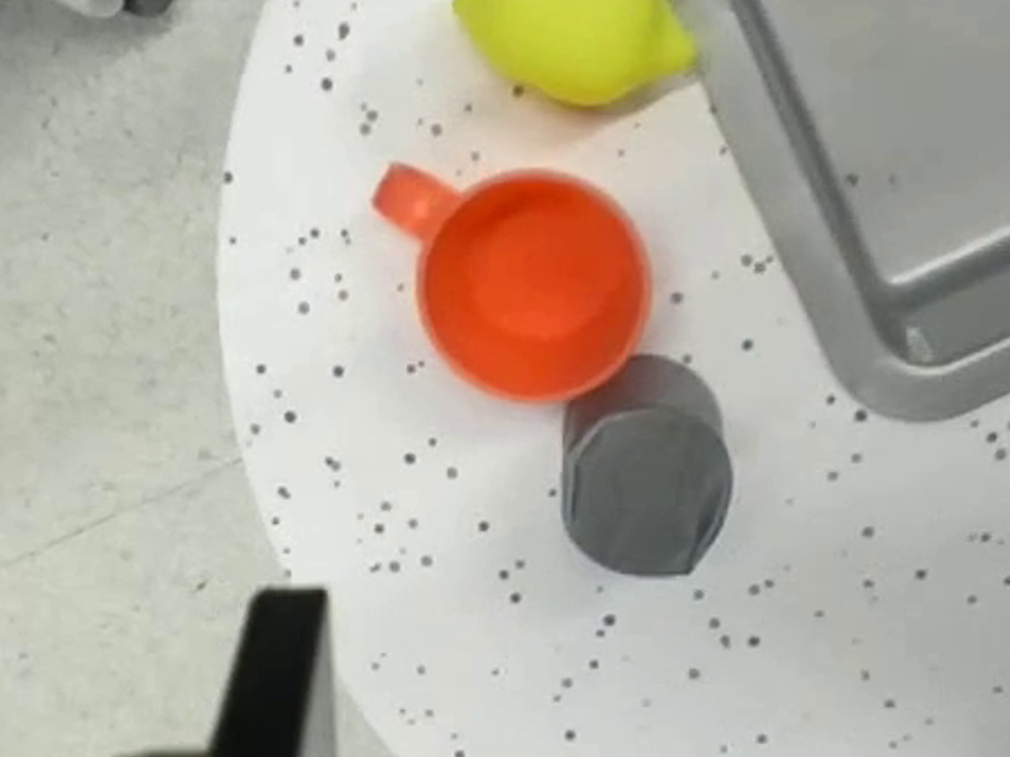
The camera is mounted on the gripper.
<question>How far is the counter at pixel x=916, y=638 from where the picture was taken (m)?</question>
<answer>0.461 meters from the camera.</answer>
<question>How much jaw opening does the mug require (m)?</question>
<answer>Probably around 0.059 meters.</answer>
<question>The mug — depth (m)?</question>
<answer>Depth: 0.431 meters.</answer>
